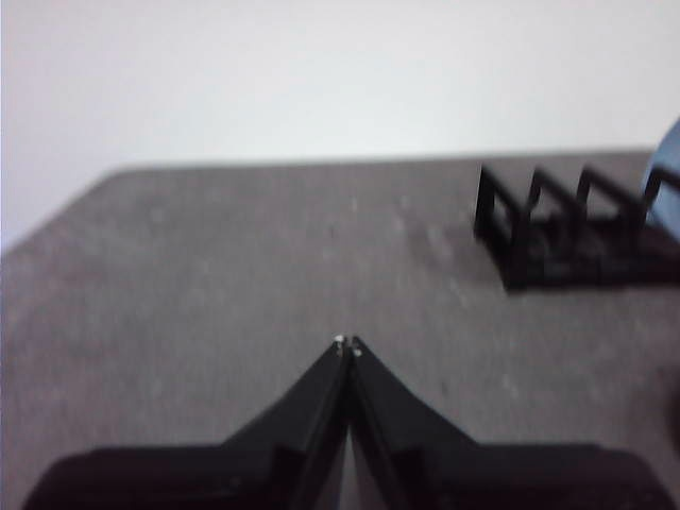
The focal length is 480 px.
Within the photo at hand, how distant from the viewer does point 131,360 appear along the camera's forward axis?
0.354 m

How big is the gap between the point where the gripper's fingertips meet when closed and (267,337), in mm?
251

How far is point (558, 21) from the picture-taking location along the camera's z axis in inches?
27.50

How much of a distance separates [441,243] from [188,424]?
0.309 meters

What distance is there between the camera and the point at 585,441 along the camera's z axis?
0.917 feet

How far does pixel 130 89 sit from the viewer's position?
735mm

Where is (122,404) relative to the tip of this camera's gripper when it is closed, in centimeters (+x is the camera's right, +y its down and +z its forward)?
(-14.7, 7.0, 18.3)

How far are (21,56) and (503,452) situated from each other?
87.4 centimetres

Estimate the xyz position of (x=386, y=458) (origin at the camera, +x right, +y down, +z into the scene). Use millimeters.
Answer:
(6, 33, 78)

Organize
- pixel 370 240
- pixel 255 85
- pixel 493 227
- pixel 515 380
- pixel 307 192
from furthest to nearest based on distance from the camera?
pixel 255 85, pixel 307 192, pixel 370 240, pixel 493 227, pixel 515 380

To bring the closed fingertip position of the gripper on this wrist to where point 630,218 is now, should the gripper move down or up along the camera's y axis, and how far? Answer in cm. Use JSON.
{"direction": "up", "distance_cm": 6.0}

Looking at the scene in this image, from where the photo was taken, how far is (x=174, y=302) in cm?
42.1

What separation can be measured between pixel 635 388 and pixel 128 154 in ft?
2.477

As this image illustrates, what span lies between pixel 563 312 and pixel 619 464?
0.365m

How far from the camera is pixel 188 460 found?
0.182 feet

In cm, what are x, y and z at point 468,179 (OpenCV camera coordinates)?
(16.9, -10.8, 68.0)

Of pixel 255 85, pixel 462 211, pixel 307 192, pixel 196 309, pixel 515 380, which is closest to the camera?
pixel 515 380

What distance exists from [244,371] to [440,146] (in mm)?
565

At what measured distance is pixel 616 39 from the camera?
710 mm

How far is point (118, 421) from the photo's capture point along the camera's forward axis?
303mm

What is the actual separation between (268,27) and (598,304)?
0.575m

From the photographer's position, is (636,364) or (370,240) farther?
(370,240)

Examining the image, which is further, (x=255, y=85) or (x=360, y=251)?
(x=255, y=85)

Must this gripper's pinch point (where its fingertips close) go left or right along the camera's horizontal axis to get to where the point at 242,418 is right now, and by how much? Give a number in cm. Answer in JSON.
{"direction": "left", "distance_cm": 6.5}

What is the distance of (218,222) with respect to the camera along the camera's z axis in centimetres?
57.0

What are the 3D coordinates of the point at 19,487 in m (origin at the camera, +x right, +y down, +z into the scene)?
(-0.180, 0.127, 0.263)

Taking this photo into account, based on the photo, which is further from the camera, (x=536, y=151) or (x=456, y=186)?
(x=536, y=151)
